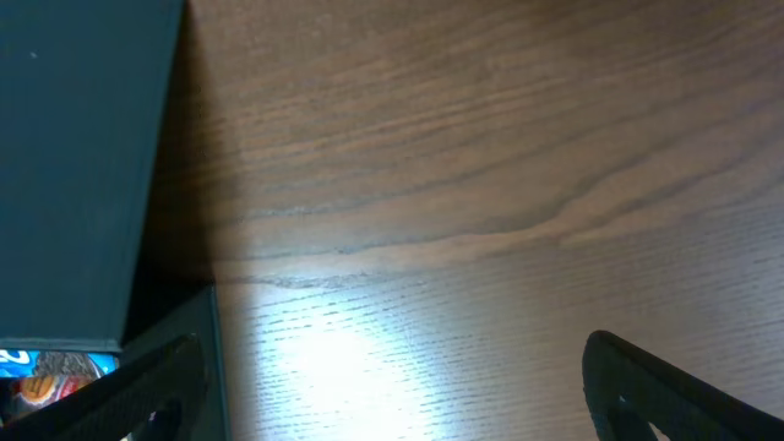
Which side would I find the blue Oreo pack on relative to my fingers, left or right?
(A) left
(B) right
(A)
